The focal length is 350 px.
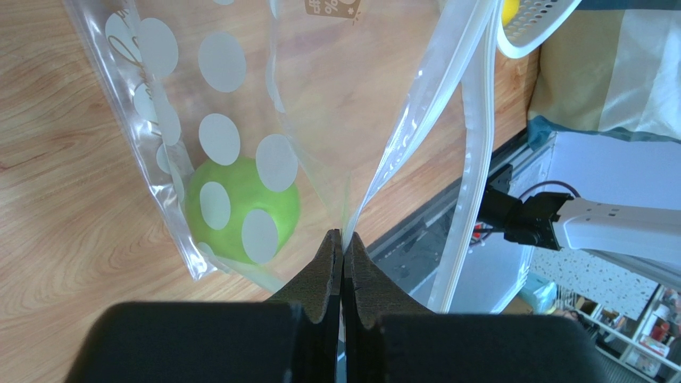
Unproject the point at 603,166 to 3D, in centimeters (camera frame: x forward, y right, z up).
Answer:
(72.0, 54.4, 5.9)

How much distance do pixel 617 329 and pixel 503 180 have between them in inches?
163.77

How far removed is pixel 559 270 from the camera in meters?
2.524

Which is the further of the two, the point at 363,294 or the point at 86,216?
the point at 86,216

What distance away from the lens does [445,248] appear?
0.608 metres

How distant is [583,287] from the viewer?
96.85 inches

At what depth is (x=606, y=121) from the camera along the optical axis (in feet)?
1.771

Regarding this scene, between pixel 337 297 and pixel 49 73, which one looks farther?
pixel 49 73

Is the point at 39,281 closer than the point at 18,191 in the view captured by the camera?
No

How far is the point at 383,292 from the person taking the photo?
83 millimetres

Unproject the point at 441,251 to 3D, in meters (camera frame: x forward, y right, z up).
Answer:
(0.607, 0.168, -0.099)

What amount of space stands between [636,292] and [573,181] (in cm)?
207.5

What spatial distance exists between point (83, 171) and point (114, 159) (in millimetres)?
18

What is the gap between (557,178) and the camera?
809 millimetres

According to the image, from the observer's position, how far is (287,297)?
0.259 feet

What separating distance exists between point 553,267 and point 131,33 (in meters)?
2.967

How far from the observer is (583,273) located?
2383 mm
